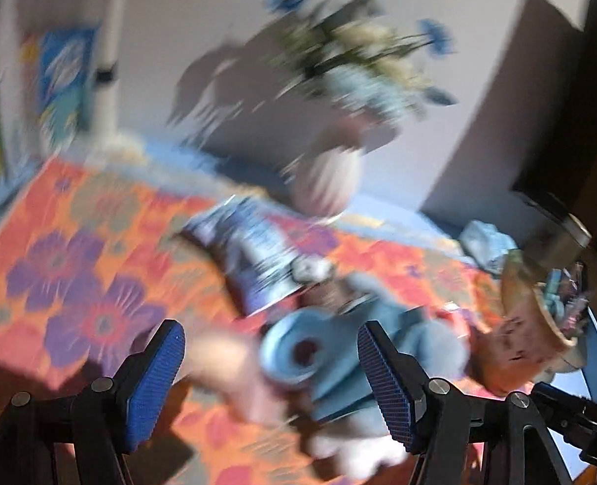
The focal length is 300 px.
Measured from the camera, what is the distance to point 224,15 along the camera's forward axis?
1.155 ft

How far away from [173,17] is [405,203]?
0.540m

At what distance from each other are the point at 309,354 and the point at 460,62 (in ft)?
1.660

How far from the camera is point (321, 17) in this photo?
34.3 centimetres

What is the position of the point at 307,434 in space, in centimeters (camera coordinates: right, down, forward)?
(1.1, 15.2, 20.7)

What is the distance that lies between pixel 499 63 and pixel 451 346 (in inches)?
19.90

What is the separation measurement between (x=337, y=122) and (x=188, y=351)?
30.4cm

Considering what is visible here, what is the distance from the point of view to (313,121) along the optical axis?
477 mm

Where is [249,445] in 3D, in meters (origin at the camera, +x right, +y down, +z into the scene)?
(-0.032, 0.150, 0.186)

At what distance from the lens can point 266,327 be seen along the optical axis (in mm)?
274

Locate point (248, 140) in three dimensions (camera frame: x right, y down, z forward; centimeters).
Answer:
(-8.3, -17.5, 49.6)

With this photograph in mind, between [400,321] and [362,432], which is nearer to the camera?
[362,432]

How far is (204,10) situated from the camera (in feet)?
1.119

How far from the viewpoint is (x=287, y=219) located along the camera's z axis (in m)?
0.408

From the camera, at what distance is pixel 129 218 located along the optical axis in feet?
1.017

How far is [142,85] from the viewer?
0.411 m

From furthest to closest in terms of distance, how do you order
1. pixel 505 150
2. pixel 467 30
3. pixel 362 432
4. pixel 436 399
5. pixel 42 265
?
pixel 505 150, pixel 467 30, pixel 42 265, pixel 362 432, pixel 436 399

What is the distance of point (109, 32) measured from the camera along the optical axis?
29.2 centimetres

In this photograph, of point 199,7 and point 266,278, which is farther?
point 199,7

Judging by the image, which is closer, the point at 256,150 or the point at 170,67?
the point at 170,67

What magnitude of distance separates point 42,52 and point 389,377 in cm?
49.3

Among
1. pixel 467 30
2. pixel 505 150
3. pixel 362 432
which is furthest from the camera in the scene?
pixel 505 150

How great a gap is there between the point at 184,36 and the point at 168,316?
41.2 cm
